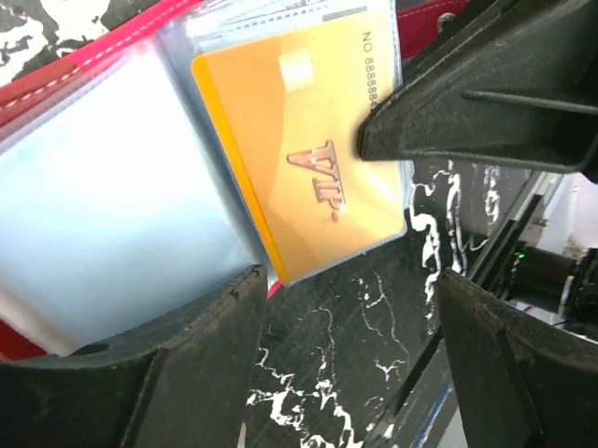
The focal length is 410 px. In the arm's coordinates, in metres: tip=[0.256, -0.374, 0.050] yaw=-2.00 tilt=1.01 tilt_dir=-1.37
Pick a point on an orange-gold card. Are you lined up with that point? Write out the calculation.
Orange-gold card: pixel (293, 86)
Where the gripper would land, going straight down: (333, 269)
Error right in the image ≈ -0.021 m
Error up in the image ≈ 0.066 m
Image right, in the arm's axes = (cos(yaw), sin(yaw)) = (cos(-2.00), sin(-2.00)) = (-0.416, -0.909)
Image up, in the arm's axes = (-sin(yaw), cos(yaw)) = (0.909, -0.416)
Move = error right × image right + error up × image up = -0.021 × (-0.416, -0.909) + 0.066 × (0.909, -0.416) = (0.069, -0.008) m
New position = tip + move = (0.256, -0.374) + (0.069, -0.008) = (0.325, -0.382) m
Length of the move = √(0.069² + (-0.008)²) = 0.069 m
Lined up (within 0.02 m)? 0.069 ≥ 0.02, so no
